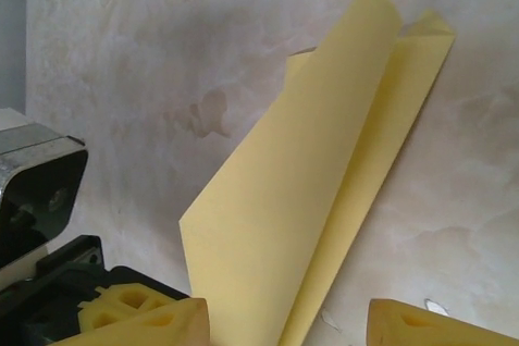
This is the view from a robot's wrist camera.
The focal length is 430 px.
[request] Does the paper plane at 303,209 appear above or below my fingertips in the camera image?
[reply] In the camera image, the paper plane at 303,209 is above the fingertips.
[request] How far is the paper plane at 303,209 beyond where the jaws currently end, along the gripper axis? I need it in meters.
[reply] Depth-wise, along the approach, the paper plane at 303,209 lies in front of the fingers by 0.045 m.
